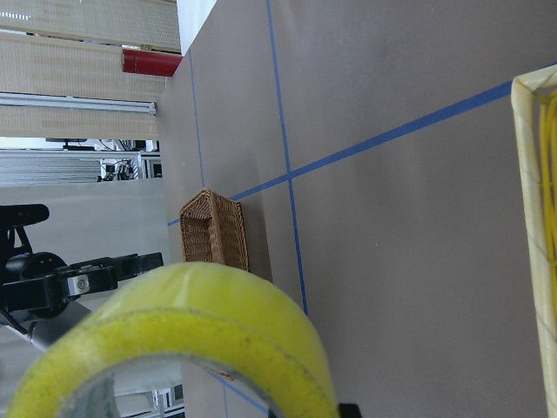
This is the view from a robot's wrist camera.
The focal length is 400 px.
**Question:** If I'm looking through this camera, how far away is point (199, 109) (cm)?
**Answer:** Looks like 94.5 centimeters.

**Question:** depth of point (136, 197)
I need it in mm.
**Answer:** Estimated at 1665 millimeters.

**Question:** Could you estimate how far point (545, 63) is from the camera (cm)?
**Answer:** About 28.9 centimeters from the camera.

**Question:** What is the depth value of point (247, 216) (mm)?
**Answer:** Roughly 746 millimeters from the viewpoint.

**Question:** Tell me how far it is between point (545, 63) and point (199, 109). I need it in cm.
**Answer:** Just about 76.7 centimeters.

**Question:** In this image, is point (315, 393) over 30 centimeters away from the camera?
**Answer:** No.

